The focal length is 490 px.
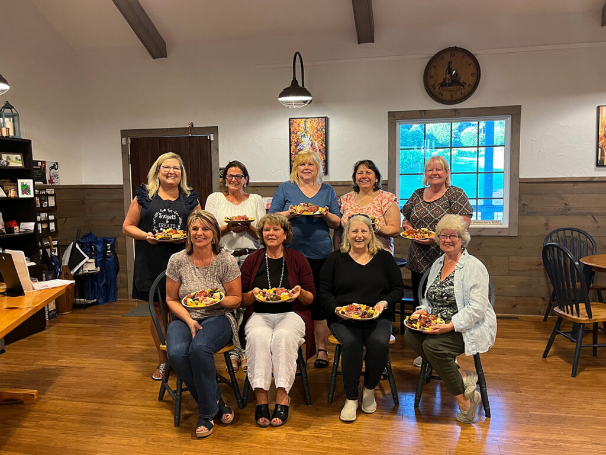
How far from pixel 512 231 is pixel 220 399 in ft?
11.0

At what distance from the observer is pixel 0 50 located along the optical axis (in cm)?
452

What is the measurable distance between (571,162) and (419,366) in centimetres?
263

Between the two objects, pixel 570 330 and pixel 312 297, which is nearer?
pixel 312 297

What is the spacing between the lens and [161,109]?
540 centimetres

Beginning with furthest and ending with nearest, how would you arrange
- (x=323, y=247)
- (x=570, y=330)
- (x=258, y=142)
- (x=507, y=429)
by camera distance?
(x=258, y=142) > (x=570, y=330) > (x=323, y=247) > (x=507, y=429)

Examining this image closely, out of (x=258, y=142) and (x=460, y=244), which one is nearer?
(x=460, y=244)

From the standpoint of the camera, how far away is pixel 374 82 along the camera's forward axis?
16.2 ft

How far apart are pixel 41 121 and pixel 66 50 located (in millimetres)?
945

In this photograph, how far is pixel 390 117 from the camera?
492cm

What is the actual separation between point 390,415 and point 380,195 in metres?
1.40

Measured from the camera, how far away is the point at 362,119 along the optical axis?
498 cm

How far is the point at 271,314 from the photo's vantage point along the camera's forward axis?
2904 millimetres

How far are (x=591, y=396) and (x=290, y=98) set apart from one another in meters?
3.20

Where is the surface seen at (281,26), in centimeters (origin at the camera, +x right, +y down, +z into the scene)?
(-22, -206, 499)

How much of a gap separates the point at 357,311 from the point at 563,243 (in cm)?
294

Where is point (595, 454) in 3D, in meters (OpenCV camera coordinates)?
(1.41, 1.09, 2.34)

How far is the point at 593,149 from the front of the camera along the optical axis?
459cm

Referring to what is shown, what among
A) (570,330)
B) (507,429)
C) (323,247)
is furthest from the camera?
(570,330)

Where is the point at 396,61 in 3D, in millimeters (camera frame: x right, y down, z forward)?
(932, -1654, 4871)

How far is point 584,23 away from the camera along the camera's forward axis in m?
4.51

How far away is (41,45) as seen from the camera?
16.6 ft
